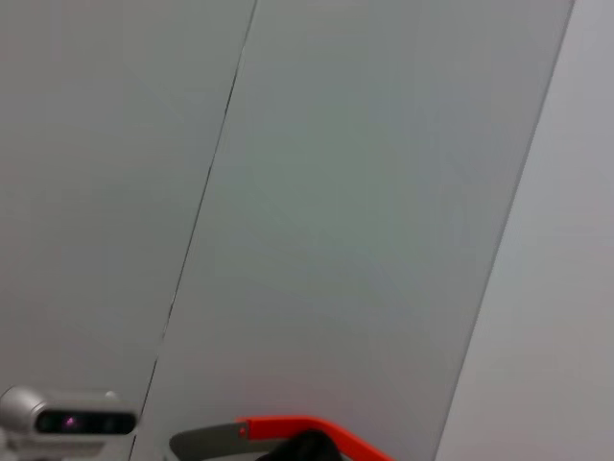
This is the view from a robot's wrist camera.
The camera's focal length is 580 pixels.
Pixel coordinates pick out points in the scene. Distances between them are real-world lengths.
The segment joining the spot at (295, 60) and the spot at (344, 423) has a length of 17.6 inches.
The z-distance from the camera to the spot at (135, 363) is 26.4 inches.
A straight line from the spot at (318, 283) to the spot at (153, 156) would be 9.6 inches long.
The distance between the lens and the spot at (344, 423) is 29.1 inches.
The distance separating the spot at (371, 132) and the spot at (312, 317) is roughly 9.3 inches.
